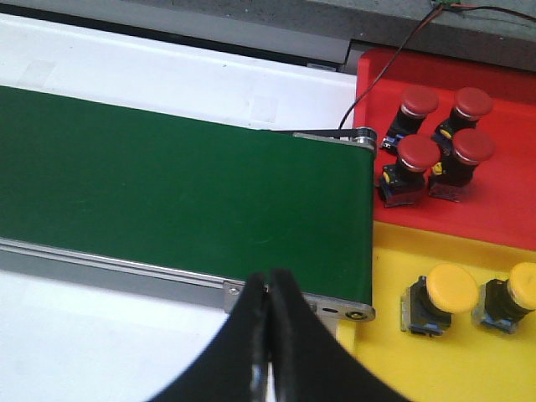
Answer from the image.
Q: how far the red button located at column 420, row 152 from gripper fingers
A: 29 cm
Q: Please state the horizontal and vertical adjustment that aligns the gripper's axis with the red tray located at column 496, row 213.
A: 23 cm right, 10 cm down
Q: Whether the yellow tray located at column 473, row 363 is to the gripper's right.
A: yes
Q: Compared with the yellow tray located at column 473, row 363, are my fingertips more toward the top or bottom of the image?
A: top
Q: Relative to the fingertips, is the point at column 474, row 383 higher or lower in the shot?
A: lower
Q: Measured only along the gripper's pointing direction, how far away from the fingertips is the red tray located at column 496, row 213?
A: 30 cm
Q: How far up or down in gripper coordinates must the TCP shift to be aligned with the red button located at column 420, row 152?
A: 3 cm down
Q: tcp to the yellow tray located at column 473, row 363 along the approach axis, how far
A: 18 cm
